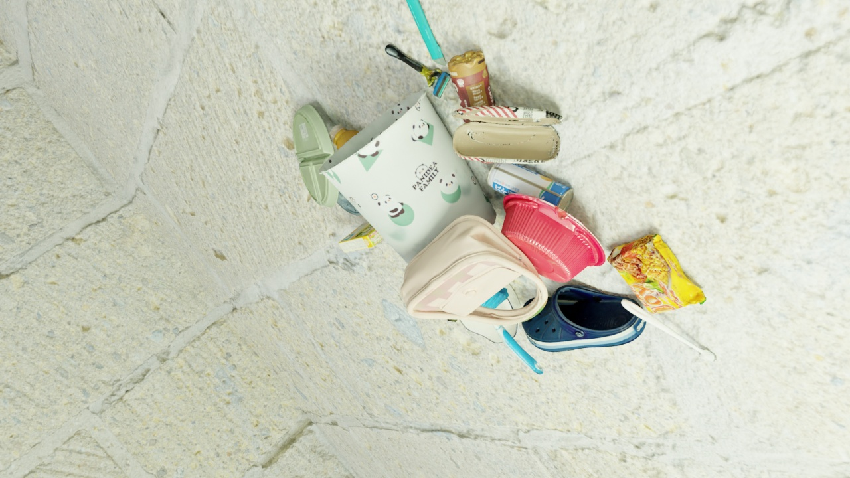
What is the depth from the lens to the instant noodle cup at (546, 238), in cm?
99.2
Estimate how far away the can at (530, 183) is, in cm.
99.0
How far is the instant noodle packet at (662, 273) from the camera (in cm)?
93.6
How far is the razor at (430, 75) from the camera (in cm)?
102.2
